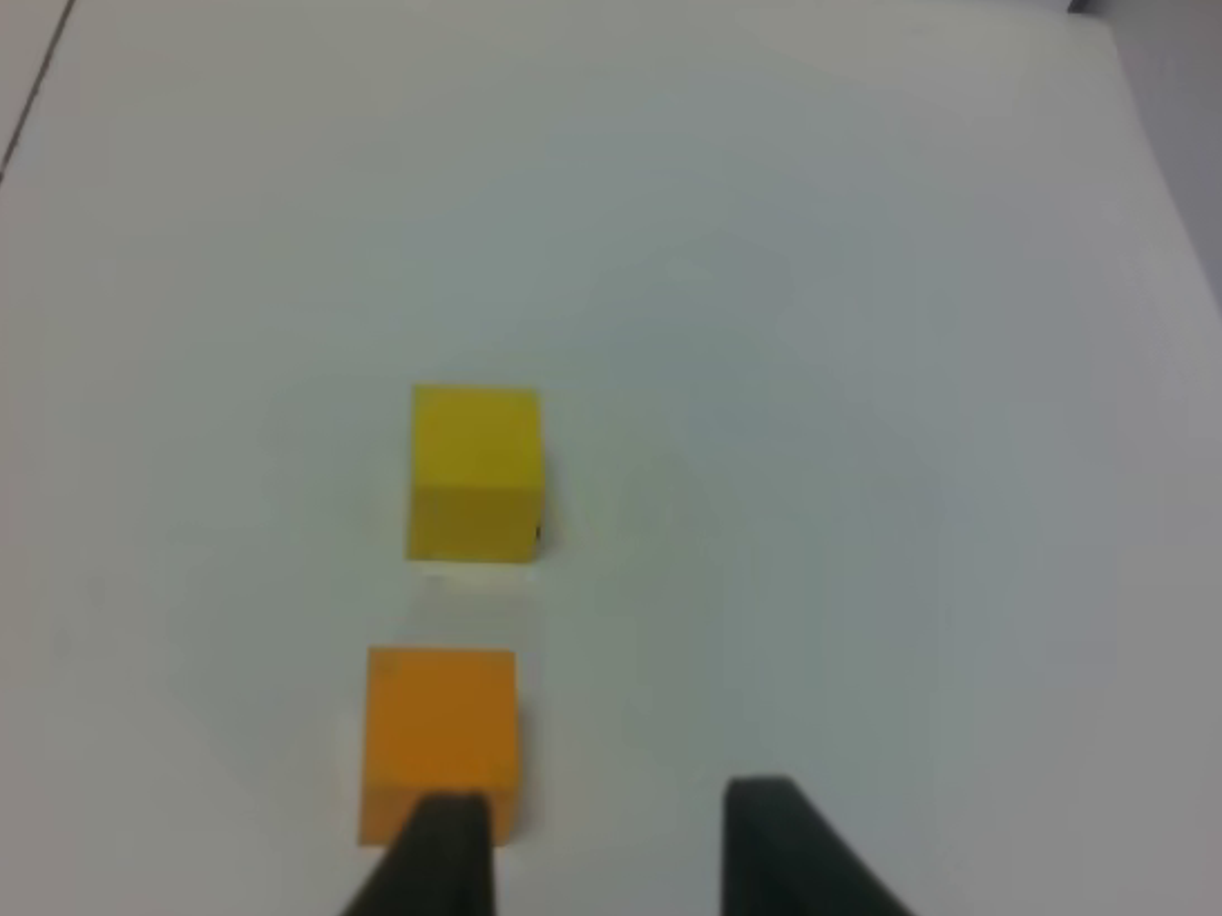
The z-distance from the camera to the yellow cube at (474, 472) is 0.404 meters.
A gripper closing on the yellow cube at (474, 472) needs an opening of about 0.039 meters.
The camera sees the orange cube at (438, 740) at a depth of 0.352 meters.
